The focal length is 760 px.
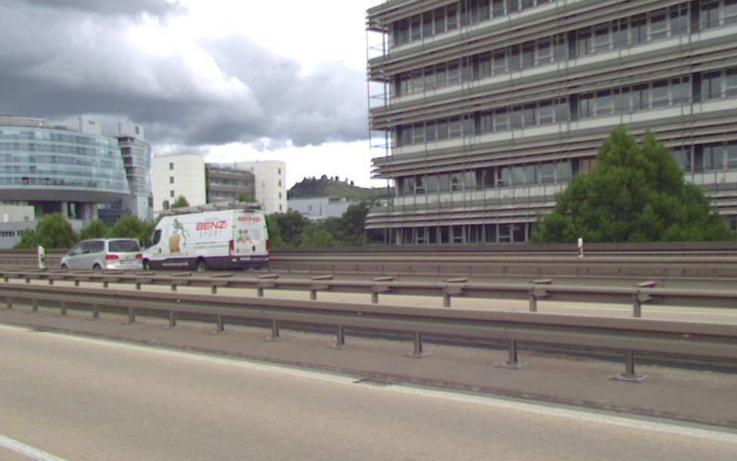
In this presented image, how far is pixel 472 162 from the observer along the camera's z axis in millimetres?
58061

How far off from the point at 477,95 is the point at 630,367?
52835 millimetres

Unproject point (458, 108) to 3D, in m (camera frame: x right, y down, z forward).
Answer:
(7.01, -9.18, 58.91)

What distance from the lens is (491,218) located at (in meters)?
56.5

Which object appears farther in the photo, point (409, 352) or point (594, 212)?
point (594, 212)

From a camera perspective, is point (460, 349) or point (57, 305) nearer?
point (460, 349)

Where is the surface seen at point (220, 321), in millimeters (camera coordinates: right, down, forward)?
(-2336, 1394, 11915)

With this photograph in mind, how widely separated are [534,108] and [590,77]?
5.75 meters

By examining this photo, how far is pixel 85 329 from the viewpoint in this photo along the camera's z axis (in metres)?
13.2

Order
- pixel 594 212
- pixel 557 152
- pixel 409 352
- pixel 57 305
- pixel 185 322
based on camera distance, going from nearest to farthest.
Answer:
1. pixel 409 352
2. pixel 185 322
3. pixel 57 305
4. pixel 594 212
5. pixel 557 152

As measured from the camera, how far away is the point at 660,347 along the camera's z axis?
6.93m

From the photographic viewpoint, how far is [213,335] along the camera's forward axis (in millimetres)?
11640

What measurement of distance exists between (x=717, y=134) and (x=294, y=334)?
133 feet

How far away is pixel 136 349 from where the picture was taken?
11.0 metres

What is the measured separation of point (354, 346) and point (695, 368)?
4.20 metres

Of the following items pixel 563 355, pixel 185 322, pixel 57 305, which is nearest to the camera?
pixel 563 355

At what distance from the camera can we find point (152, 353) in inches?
413

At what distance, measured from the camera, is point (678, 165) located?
31.0m

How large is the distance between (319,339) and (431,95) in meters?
53.8

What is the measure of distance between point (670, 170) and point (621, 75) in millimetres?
21579

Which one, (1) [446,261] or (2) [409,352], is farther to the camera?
(1) [446,261]

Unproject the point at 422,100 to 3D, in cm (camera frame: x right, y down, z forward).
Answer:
(439, -1025, 6155)

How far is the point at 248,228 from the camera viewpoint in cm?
2848
